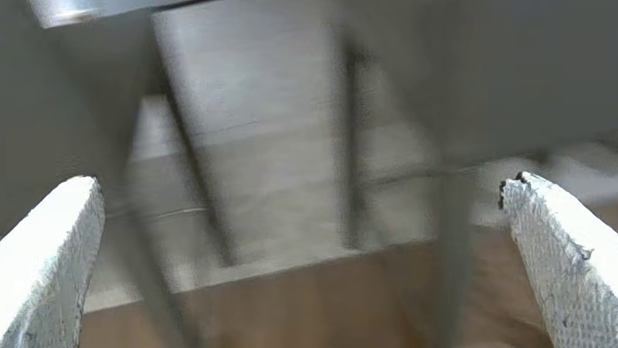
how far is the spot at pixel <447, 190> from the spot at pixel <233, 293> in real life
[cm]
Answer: Around 67.3 centimetres.
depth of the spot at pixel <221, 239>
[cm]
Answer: Around 105.3 centimetres.
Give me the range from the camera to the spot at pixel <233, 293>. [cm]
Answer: Around 105.2 centimetres.
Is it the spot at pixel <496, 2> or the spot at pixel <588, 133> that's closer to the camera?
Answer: The spot at pixel <496, 2>.
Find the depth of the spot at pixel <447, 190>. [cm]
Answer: Around 48.8 centimetres.
